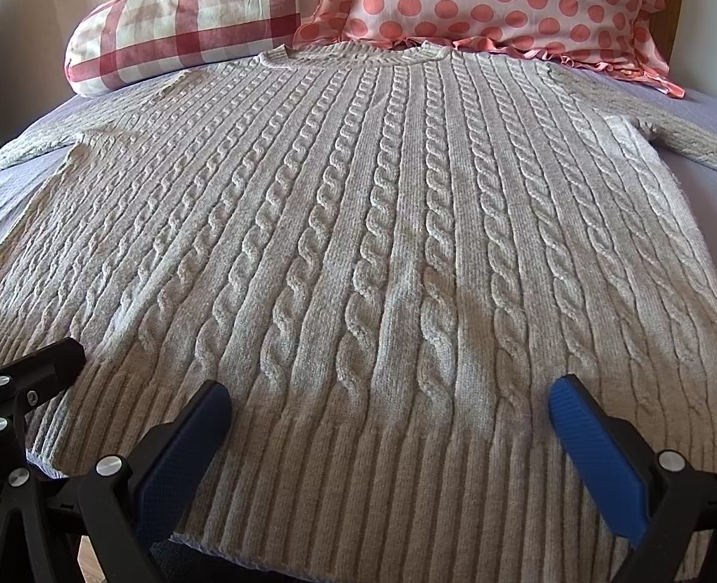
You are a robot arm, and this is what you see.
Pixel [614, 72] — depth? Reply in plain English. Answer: 14.5 in from the camera.
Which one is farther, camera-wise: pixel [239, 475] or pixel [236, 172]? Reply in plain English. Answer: Pixel [236, 172], I'd say.
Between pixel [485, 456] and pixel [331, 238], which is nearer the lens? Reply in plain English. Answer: Pixel [485, 456] is nearer the lens.
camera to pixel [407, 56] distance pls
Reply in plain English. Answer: Pixel [407, 56] sits about 14.2 in away.
